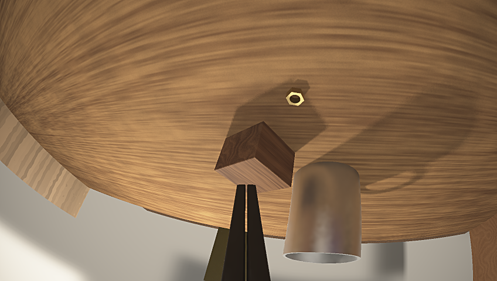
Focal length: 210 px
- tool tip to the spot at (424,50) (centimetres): 16.3
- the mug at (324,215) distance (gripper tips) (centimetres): 9.9
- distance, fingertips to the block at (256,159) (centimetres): 3.9
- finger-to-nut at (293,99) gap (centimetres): 8.1
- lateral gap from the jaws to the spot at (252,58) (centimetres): right: 0.4
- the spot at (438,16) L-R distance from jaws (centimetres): right: 12.7
